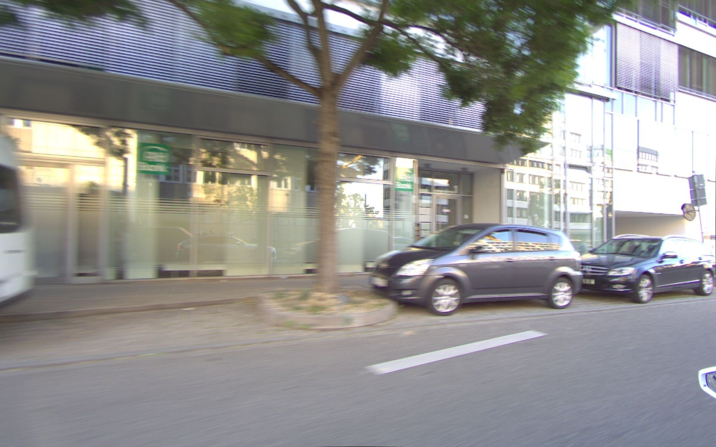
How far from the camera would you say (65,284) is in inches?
312

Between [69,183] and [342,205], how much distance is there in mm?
6541

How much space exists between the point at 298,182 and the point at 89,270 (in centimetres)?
536

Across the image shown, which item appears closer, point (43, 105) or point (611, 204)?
point (43, 105)

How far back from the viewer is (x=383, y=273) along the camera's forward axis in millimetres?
6624

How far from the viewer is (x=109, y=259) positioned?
8.45 m

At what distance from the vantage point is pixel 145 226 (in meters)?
8.71

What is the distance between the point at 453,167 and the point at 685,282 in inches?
292

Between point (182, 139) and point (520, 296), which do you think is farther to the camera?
point (182, 139)

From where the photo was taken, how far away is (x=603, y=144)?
15276mm

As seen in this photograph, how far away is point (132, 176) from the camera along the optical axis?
8.83 m

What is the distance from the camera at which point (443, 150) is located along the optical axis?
37.5 ft

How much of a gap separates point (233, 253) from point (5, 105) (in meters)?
5.44

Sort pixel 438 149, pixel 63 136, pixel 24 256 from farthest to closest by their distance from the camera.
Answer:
pixel 438 149 > pixel 63 136 > pixel 24 256

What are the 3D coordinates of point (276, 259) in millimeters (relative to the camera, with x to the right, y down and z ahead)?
(-2313, 872, 10061)

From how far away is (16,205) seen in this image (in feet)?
16.3

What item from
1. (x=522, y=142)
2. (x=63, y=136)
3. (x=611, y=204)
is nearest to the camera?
(x=522, y=142)

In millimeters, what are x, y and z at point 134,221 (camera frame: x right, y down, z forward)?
(-5348, -102, 8657)

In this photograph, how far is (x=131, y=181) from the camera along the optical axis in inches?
348

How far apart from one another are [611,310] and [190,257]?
9.27 meters

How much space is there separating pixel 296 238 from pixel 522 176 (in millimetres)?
9791

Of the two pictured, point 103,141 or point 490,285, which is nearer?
point 490,285

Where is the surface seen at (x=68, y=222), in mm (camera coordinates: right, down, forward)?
(-6408, -67, 8044)
